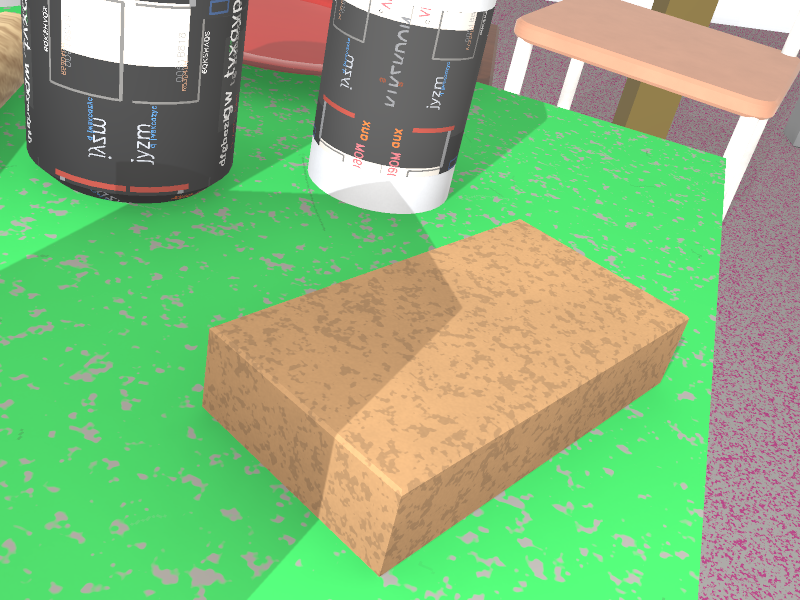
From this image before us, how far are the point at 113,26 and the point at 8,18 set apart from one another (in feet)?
0.375

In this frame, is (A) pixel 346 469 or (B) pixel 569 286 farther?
(B) pixel 569 286

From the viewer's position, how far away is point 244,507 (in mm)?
186

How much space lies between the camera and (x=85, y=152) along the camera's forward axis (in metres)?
0.269

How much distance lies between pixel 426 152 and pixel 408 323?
0.110 m

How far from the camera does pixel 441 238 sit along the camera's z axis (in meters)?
0.307

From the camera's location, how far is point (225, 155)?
0.969ft

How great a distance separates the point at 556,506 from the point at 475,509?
0.84 inches

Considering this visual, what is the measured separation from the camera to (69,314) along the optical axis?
9.05 inches

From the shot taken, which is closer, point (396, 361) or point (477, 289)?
point (396, 361)

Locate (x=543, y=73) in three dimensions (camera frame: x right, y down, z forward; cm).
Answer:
(46.7, -73.7, 281.6)

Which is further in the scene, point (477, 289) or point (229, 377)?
point (477, 289)

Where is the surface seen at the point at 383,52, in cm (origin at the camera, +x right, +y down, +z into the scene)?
(-0.5, -8.1, 28.4)

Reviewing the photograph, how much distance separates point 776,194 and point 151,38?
91.45 inches

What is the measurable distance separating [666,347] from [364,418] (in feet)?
0.338

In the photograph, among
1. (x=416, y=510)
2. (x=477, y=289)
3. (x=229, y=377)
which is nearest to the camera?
(x=416, y=510)

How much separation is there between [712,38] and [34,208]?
1560mm

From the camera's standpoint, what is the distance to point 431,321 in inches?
8.47

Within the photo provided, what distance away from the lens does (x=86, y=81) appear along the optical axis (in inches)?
10.09

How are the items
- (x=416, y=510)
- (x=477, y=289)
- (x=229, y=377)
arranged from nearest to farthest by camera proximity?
(x=416, y=510), (x=229, y=377), (x=477, y=289)

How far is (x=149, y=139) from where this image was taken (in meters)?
0.268

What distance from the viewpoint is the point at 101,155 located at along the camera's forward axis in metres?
0.269

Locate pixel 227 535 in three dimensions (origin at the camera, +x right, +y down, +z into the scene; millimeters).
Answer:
(-36, 49, 179)
